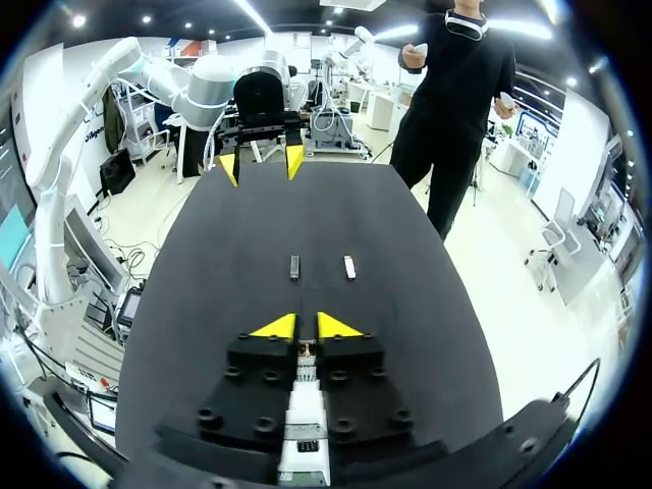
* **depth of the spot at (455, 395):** 8 in
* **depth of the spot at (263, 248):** 17 in
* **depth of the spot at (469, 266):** 54 in
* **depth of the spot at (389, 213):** 21 in
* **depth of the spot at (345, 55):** 59 in
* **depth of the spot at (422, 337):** 12 in
